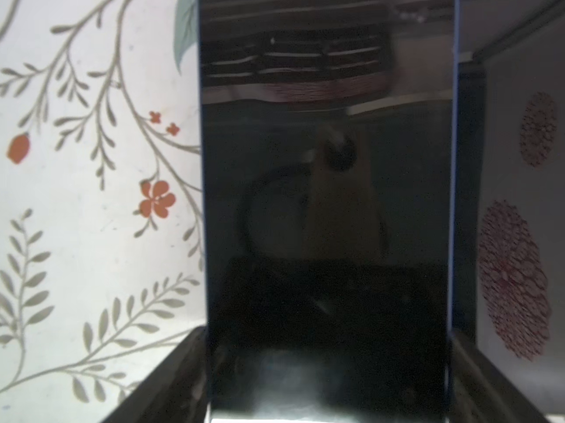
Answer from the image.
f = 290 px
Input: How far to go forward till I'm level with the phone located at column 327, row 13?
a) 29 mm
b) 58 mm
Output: a
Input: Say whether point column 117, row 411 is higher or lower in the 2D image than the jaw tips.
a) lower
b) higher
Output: a
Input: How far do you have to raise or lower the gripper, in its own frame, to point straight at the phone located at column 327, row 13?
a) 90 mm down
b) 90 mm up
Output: b
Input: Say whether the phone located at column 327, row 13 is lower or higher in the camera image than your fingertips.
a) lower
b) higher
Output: b
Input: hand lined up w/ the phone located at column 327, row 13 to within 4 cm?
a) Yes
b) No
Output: b
